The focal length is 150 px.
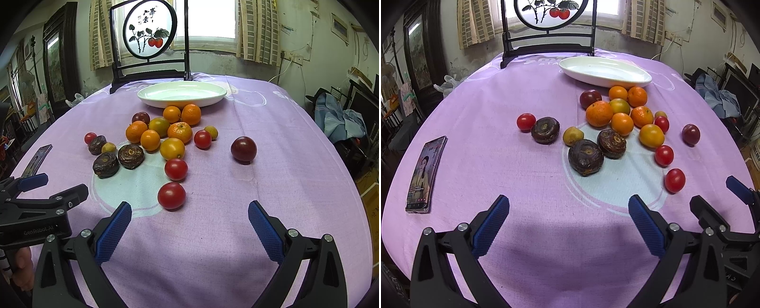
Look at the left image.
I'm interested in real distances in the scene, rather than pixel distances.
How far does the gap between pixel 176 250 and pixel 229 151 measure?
17.8cm

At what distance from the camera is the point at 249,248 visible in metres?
0.128

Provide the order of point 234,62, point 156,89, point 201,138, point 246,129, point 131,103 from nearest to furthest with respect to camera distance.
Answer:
point 201,138, point 246,129, point 131,103, point 156,89, point 234,62

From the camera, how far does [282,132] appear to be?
0.915 ft

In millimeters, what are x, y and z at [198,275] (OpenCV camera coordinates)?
(8, 112, 111)

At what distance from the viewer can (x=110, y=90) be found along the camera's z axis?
0.539 m

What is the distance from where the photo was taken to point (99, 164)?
0.195 m

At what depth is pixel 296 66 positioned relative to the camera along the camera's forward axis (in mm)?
781

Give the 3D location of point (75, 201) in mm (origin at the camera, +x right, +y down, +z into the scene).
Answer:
(-108, 38, 103)

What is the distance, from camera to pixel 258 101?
393 millimetres

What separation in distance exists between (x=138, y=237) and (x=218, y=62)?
1231mm

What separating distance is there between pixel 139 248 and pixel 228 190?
131 mm

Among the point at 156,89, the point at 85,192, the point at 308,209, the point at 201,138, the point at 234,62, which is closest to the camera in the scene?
the point at 85,192

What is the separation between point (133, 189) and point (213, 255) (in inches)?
5.26

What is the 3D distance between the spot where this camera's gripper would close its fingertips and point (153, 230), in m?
0.061

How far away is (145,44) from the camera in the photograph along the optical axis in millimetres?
445

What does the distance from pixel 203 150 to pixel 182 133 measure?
0.148 feet

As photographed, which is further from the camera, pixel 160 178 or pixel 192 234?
pixel 160 178

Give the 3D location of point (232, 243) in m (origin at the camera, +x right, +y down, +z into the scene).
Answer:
(0.046, 0.088, 0.134)

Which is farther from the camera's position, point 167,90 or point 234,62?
point 234,62

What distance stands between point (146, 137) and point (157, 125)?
41mm

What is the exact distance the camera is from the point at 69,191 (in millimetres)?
99

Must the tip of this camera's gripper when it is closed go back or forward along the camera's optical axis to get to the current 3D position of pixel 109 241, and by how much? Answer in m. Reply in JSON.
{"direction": "back", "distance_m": 0.061}

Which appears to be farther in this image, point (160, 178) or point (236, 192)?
point (160, 178)

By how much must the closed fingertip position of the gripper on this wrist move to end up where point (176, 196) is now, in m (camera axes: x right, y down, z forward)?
(-0.016, 0.003, 0.027)

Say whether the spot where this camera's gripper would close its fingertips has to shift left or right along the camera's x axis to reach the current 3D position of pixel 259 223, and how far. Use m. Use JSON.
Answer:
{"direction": "right", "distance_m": 0.048}

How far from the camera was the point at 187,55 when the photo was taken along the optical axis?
464 mm
